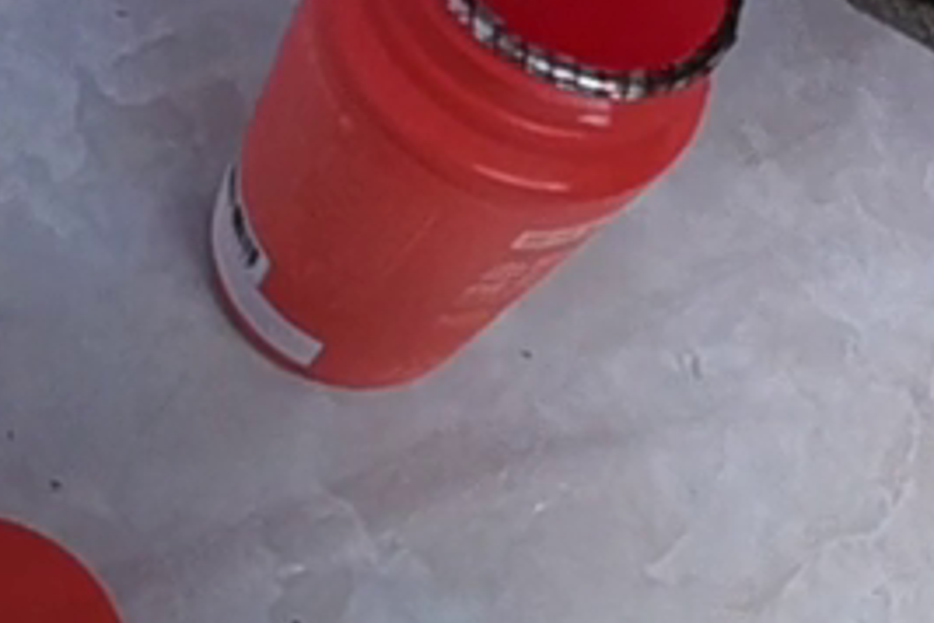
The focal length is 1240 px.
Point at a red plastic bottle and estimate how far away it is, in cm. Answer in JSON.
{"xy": [515, 19], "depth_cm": 12.9}
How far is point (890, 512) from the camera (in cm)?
24.3
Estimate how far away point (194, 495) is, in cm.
20.9
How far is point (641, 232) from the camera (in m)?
0.24
